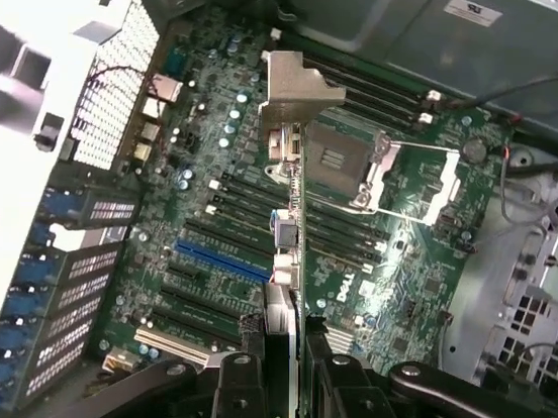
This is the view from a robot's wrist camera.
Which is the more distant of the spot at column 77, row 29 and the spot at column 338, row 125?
spot at column 338, row 125

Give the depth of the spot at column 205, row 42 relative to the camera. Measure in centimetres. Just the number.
34.4

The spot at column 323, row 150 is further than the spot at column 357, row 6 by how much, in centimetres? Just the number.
6.1

